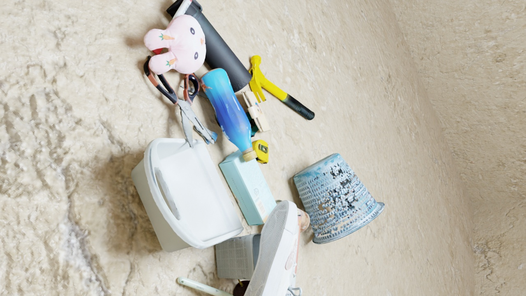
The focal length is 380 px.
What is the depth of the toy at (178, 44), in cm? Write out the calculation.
Opposite edges: (144, 44), (205, 44)
Actual span across the view ≈ 12.7 cm
Span in the image = 205 − 144 = 61 px
Distance = focal length × actual span ÷ span in the image = 380 × 12.7 ÷ 61 = 79.1 cm
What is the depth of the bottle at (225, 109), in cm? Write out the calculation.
Opposite edges: (209, 71), (251, 160)
Actual span across the view ≈ 22.4 cm
Span in the image = √((251 − 209)² + (160 − 71)²) = 98 px
Distance = focal length × actual span ÷ span in the image = 380 × 22.4 ÷ 98 = 86.9 cm
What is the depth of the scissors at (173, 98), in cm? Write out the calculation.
Opposite edges: (148, 55), (214, 142)
Actual span across the view ≈ 22.7 cm
Span in the image = √((214 − 148)² + (142 − 55)²) = 109 px
Distance = focal length × actual span ÷ span in the image = 380 × 22.7 ÷ 109 = 79.1 cm
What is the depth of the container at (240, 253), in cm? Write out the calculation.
Opposite edges: (246, 235), (246, 280)
Actual span across the view ≈ 9.4 cm
Span in the image = 280 − 235 = 45 px
Distance = focal length × actual span ÷ span in the image = 380 × 9.4 ÷ 45 = 79.4 cm
